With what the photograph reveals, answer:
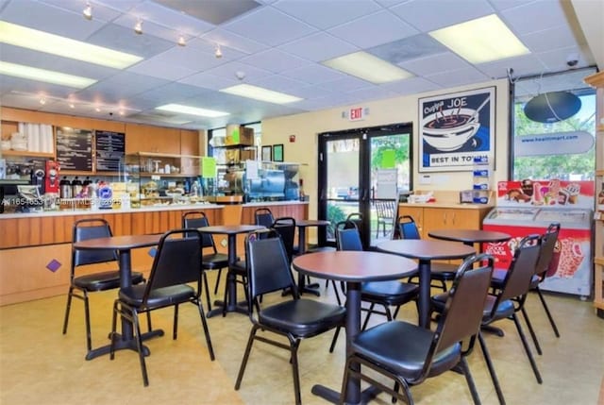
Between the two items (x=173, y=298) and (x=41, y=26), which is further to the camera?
(x=41, y=26)

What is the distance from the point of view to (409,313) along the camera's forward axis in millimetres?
3678

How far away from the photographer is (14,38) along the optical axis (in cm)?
385

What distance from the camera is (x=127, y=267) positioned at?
9.55ft

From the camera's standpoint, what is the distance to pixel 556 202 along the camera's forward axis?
4652 mm

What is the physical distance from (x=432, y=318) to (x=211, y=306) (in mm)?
2162

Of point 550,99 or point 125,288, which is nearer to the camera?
point 125,288

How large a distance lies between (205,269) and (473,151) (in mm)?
3929

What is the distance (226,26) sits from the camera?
3502 mm

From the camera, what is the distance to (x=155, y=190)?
6.95m

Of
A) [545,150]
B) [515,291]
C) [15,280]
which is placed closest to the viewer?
[515,291]

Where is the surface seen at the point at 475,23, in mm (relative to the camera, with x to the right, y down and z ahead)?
(1607, -1664, 3578)

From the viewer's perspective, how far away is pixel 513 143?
5.07 metres

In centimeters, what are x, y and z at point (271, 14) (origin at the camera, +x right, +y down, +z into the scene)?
(-26, -159, 327)

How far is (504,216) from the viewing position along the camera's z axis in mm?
4715

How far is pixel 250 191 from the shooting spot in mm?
6262

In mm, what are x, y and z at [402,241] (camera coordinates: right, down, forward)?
(792, 305, 3037)

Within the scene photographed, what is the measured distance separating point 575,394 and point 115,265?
468cm

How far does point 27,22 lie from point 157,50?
3.68 feet

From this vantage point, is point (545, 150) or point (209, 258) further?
point (545, 150)

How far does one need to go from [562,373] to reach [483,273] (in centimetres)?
157

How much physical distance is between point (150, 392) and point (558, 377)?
2545 mm

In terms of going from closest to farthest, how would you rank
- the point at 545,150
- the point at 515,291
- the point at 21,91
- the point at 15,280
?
the point at 515,291 < the point at 15,280 < the point at 545,150 < the point at 21,91
